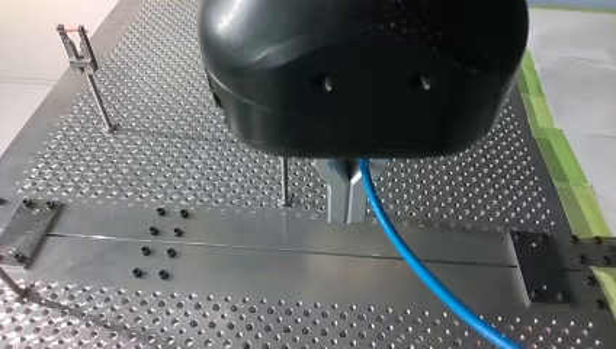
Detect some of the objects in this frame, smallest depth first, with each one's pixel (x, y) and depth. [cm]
- metal post with clamp: [86, 63]; 58.4 cm
- thin metal rod: [285, 201]; 58.6 cm

